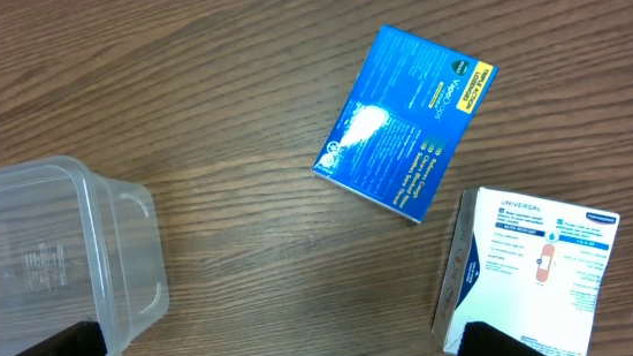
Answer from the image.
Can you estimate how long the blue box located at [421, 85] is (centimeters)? Approx. 11.1 cm.
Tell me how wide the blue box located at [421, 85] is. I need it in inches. Approx. 3.0 in.
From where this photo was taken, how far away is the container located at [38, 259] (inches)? Approx. 12.8 in.
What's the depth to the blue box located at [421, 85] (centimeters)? Approx. 24.7 cm.
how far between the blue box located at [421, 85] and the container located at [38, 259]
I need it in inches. Approx. 13.4 in.
